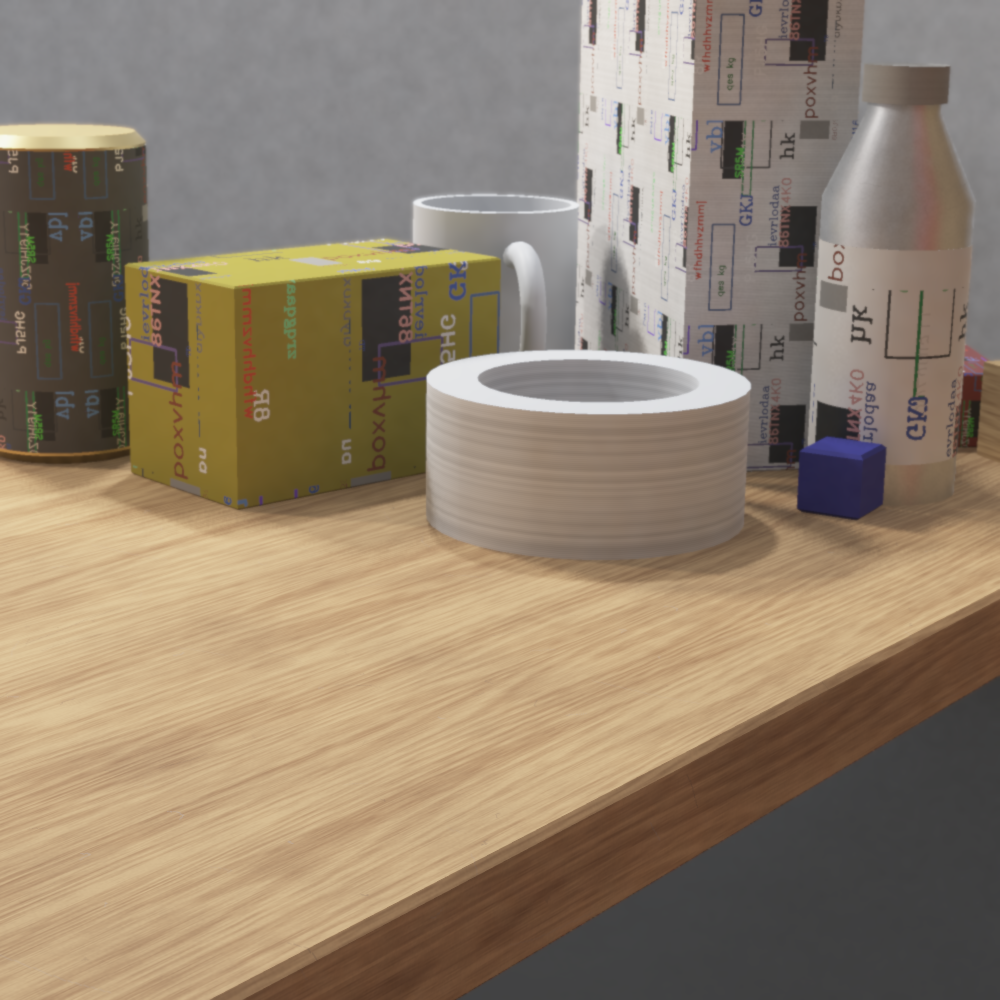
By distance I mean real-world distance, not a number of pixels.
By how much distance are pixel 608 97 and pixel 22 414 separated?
0.901ft

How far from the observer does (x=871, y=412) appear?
2.355 ft

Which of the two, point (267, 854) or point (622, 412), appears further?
point (622, 412)

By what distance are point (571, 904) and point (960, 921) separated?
154.1 centimetres

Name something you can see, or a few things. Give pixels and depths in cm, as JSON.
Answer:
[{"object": "block", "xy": [841, 478], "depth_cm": 70.2}, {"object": "can", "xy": [67, 288], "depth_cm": 74.5}]

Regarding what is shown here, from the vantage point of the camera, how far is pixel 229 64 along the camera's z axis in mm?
4541

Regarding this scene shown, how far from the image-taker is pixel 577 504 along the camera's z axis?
0.65m

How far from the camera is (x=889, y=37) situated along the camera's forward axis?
13.666ft

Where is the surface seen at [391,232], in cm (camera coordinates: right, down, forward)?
(-24.3, -59.9, 453.9)

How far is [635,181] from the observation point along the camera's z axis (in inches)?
31.75

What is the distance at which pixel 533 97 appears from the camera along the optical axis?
438.4 cm

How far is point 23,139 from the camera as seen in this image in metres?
0.73

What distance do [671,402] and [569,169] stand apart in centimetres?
380.7

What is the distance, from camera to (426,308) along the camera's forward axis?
74.3 cm

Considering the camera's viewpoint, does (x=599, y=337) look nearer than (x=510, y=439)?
No

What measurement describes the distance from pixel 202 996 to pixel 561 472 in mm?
300

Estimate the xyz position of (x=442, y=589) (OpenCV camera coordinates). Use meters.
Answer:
(-0.018, 0.027, 0.618)

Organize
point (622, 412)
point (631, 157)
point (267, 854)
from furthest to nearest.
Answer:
1. point (631, 157)
2. point (622, 412)
3. point (267, 854)
